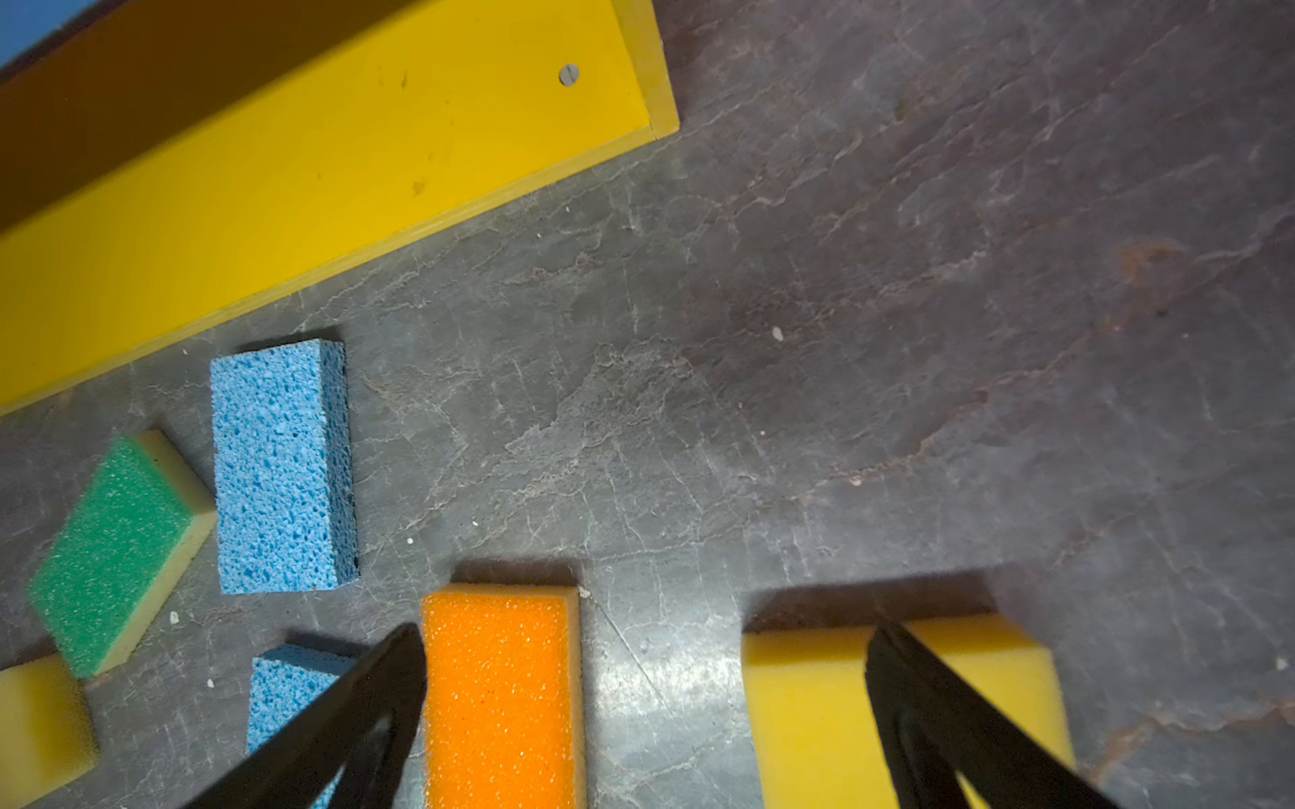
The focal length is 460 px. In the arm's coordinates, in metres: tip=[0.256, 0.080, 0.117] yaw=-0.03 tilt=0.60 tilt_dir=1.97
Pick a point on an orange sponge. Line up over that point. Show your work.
Orange sponge: at (501, 693)
Spot straight below the gripper: (702, 535)
Gap right in the image ≈ -0.083 m
Gap up in the image ≈ -0.062 m
Image right, in the arm's axes = (cos(yaw), sin(yaw)) = (cos(-0.03), sin(-0.03)) = (1.000, -0.030)
Image up, in the arm's axes = (-sin(yaw), cos(yaw)) = (0.030, 1.000)
Move = gap right × image right + gap up × image up = -0.083 × (1.000, -0.030) + (-0.062) × (0.030, 1.000) = (-0.085, -0.060) m
Target = tip + move = (0.256, 0.080) + (-0.085, -0.060) = (0.171, 0.020) m
Distance to move = √((-0.085)² + (-0.060)²) = 0.104 m
Lined up before moving (within 0.02 m)? 0.104 ≥ 0.02, so no
